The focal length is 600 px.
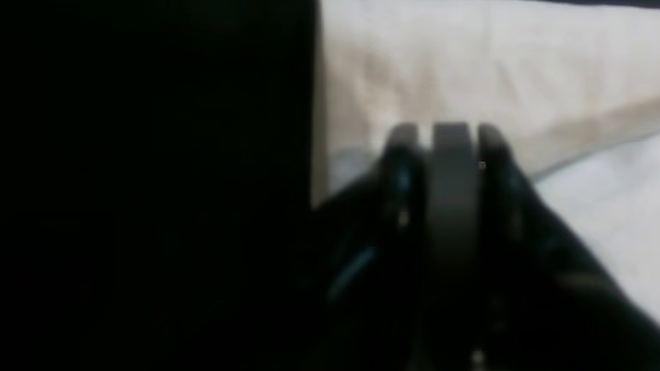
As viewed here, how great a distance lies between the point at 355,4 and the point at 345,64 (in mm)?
14

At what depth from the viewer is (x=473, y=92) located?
0.135 meters

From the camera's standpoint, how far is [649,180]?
13.2 centimetres

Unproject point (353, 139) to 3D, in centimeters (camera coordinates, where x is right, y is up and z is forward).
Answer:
(0.6, 1.1, 13.9)

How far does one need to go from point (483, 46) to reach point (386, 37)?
23 millimetres

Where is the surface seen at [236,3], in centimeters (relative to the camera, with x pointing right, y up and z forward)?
(-2.0, 4.2, 14.3)

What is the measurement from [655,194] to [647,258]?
0.052 feet

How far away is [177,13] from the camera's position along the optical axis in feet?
0.472

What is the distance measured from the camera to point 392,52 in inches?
5.40

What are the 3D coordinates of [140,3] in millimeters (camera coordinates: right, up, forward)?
(-41, 41, 145)

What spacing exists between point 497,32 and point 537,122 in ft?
0.076

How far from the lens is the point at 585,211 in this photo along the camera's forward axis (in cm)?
13.3

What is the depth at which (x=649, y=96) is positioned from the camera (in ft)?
0.439

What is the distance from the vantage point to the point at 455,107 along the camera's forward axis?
0.442 feet

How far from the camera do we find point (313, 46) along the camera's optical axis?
14.1cm

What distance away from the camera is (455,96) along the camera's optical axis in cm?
13.5
